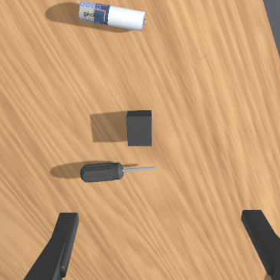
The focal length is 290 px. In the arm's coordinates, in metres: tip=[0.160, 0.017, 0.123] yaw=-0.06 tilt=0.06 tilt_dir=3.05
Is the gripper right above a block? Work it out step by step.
Block: pixel (139, 128)
Spot straight below the gripper: (157, 126)
Error right in the image ≈ -0.016 m
Error up in the image ≈ 0.006 m
Image right, in the arm's axes = (cos(yaw), sin(yaw)) = (cos(-0.06), sin(-0.06)) = (0.998, -0.060)
Image up, in the arm's axes = (-sin(yaw), cos(yaw)) = (0.060, 0.998)
Move = error right · image right + error up · image up = -0.016 · (0.998, -0.060) + 0.006 · (0.060, 0.998) = (-0.016, 0.007) m
New position = tip + move = (0.160, 0.017) + (-0.016, 0.007) = (0.144, 0.024) m
Length of the move = √((-0.016)² + 0.007²) = 0.017 m
Lined up (within 0.02 m)? 0.017 < 0.02, so yes
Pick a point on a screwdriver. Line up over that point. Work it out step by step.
Screwdriver: pixel (106, 171)
Spot straight below the gripper: (157, 126)
Error right in the image ≈ -0.050 m
Error up in the image ≈ -0.039 m
Image right, in the arm's axes = (cos(yaw), sin(yaw)) = (cos(-0.06), sin(-0.06)) = (0.998, -0.060)
Image up, in the arm's axes = (-sin(yaw), cos(yaw)) = (0.060, 0.998)
Move = error right · image right + error up · image up = -0.050 · (0.998, -0.060) + (-0.039) · (0.060, 0.998) = (-0.052, -0.036) m
New position = tip + move = (0.160, 0.017) + (-0.052, -0.036) = (0.108, -0.019) m
Length of the move = √((-0.052)² + (-0.036)²) = 0.063 m
Lined up already (within 0.02 m)? 0.063 ≥ 0.02, so no
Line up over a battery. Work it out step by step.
Battery: pixel (111, 15)
Spot straight below the gripper: (157, 126)
Error right in the image ≈ -0.036 m
Error up in the image ≈ 0.098 m
Image right, in the arm's axes = (cos(yaw), sin(yaw)) = (cos(-0.06), sin(-0.06)) = (0.998, -0.060)
Image up, in the arm's axes = (-sin(yaw), cos(yaw)) = (0.060, 0.998)
Move = error right · image right + error up · image up = -0.036 · (0.998, -0.060) + 0.098 · (0.060, 0.998) = (-0.030, 0.100) m
New position = tip + move = (0.160, 0.017) + (-0.030, 0.100) = (0.130, 0.117) m
Length of the move = √((-0.030)² + 0.100²) = 0.104 m
Lined up already (within 0.02 m)? 0.104 ≥ 0.02, so no
